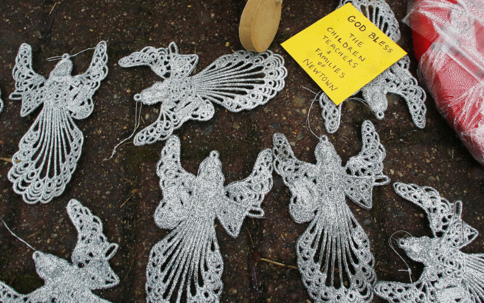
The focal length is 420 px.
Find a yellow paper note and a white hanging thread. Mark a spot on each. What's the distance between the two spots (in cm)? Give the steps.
Yellow paper note: at (342, 51), depth ≈ 35.6 cm
White hanging thread: at (134, 131), depth ≈ 33.4 cm
Difference in the image plane ≈ 18.6 cm
Depth difference = 35.6 - 33.4 = 2.2 cm
Distance = √(difference in the image plane² + depth difference²) = √(18.6² + 2.2²) = 18.7 cm
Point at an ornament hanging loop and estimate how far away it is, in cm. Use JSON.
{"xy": [399, 255], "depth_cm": 30.2}
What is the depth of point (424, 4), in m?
0.350
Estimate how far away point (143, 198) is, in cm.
31.5
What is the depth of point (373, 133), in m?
0.327
